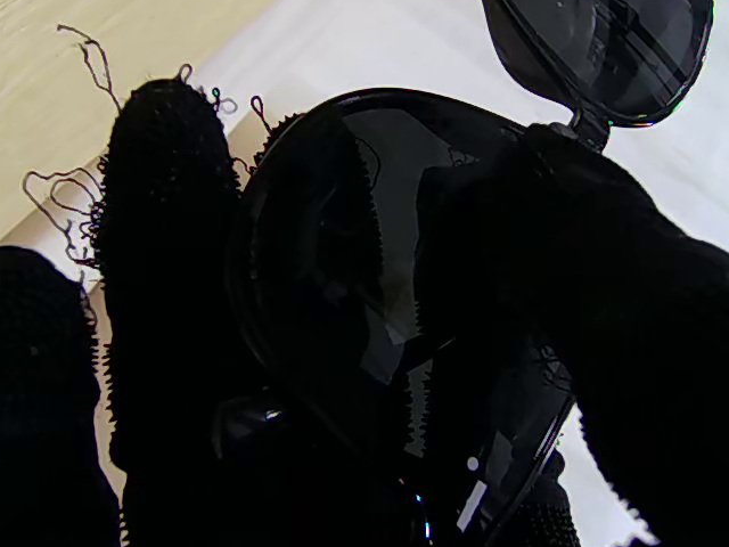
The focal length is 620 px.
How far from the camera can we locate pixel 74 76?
1.110 feet

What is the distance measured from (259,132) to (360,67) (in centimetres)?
13.1

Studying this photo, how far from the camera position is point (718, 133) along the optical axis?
756mm

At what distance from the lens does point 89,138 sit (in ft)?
1.34

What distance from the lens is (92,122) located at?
15.61 inches

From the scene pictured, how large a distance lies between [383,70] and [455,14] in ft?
0.41

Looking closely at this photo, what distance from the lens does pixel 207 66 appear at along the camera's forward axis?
51.0cm

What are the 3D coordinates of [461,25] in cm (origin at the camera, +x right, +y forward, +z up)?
(10.5, 66.7, 26.8)

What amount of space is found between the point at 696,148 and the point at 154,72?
0.62 m

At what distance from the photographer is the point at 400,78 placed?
2.021ft

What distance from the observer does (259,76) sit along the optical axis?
0.57 m

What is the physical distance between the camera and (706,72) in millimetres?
790

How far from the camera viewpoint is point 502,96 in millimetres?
650

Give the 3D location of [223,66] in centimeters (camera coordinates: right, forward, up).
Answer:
(-12.4, 53.9, 18.1)

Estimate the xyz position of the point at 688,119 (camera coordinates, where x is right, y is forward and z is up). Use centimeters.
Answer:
(38.8, 74.6, 18.5)
